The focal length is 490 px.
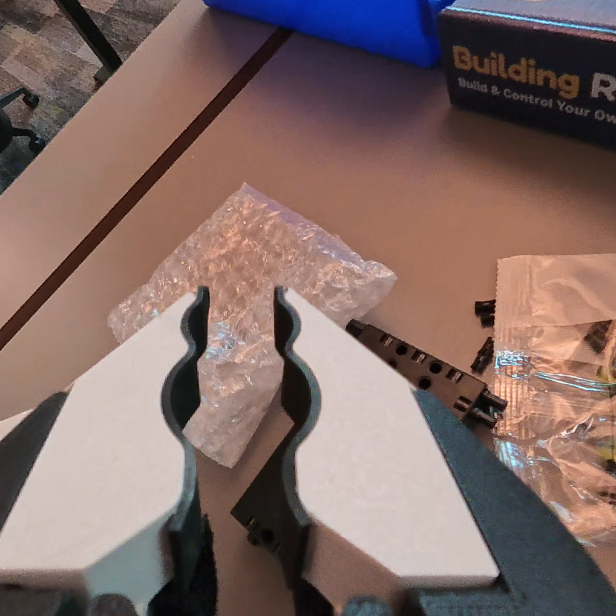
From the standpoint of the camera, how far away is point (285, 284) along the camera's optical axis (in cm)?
23.6

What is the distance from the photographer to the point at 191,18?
471 millimetres

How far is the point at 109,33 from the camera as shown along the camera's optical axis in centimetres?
225.2

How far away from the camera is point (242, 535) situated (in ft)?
0.722

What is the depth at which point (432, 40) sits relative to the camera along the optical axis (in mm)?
308

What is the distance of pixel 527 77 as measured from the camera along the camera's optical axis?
25.4 cm

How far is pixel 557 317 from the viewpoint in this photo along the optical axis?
0.219 metres

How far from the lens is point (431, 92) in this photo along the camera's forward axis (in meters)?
0.317

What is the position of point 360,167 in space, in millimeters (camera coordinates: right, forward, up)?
(27, 307, 82)

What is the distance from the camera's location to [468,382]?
20.1 cm
